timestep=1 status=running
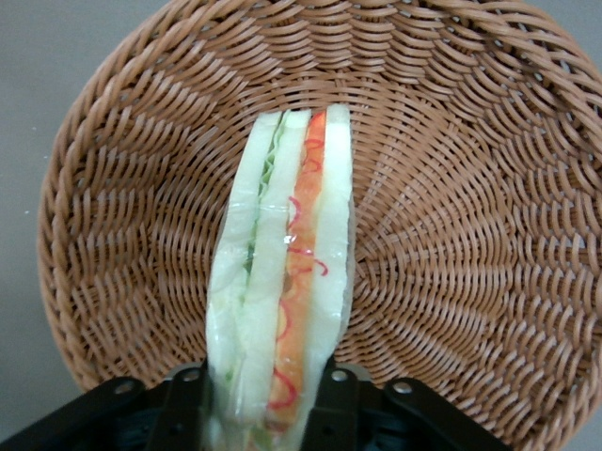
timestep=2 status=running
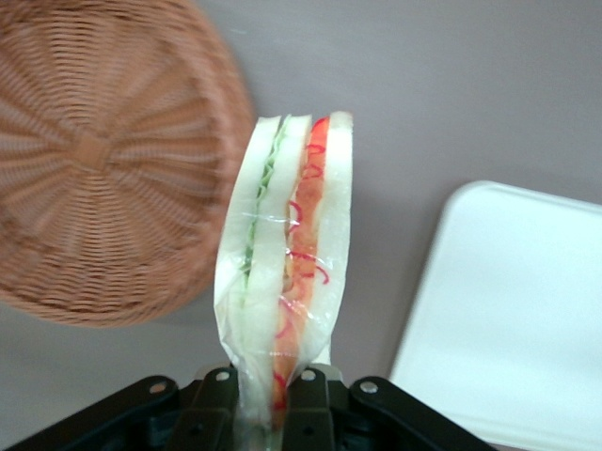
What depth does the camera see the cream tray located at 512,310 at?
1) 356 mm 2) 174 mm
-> 1
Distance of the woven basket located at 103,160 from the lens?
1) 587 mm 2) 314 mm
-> 2
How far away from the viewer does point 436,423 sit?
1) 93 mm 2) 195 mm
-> 1
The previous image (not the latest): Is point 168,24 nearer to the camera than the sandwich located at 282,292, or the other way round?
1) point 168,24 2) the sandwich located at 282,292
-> 2
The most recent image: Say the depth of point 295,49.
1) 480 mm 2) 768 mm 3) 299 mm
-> 3
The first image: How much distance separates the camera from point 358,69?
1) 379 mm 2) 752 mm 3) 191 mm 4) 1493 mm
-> 3
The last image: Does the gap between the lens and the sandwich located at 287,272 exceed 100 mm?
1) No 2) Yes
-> 2
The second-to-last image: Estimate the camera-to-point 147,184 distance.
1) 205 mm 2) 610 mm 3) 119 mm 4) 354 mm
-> 1
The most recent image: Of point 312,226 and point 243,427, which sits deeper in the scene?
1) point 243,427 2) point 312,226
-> 2
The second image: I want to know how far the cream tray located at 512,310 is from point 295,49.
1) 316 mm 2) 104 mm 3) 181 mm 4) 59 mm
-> 1
